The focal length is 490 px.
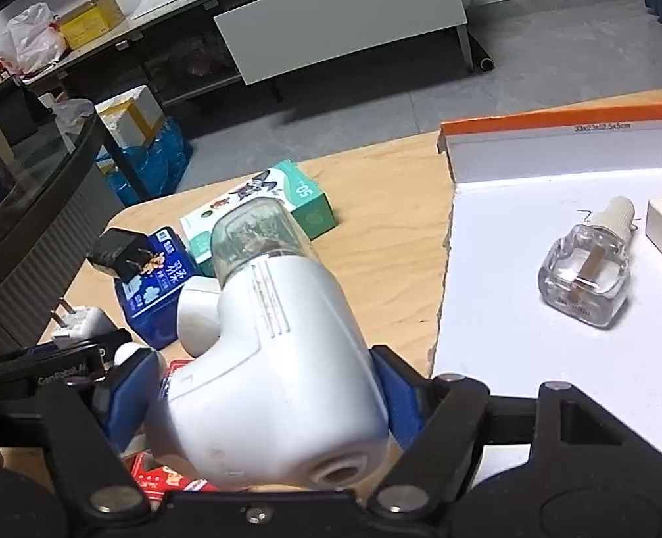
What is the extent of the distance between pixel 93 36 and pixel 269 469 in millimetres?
1682

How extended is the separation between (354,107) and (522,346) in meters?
1.210

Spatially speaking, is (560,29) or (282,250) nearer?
(282,250)

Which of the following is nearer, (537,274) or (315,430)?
(315,430)

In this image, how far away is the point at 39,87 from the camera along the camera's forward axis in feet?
4.314

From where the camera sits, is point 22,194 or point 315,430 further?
point 22,194

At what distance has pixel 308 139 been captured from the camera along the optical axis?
1.290 m

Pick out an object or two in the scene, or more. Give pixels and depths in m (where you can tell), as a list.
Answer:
- glass bottle (586, 272)
- orange-rimmed white tray (660, 370): 0.193 m

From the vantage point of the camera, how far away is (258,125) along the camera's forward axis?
1452 mm

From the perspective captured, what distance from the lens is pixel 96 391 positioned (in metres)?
0.096

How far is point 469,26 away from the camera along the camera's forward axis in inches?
60.04

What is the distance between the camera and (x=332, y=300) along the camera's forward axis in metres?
0.124

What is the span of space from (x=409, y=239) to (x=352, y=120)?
1.040 metres

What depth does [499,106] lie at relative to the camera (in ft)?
3.689

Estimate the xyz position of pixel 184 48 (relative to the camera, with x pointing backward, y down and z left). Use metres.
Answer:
(-1.316, -0.661, 0.425)

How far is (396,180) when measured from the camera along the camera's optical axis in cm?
37.1

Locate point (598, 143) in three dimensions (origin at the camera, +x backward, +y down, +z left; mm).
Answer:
(-282, -79, -179)

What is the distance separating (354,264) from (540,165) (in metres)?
0.144
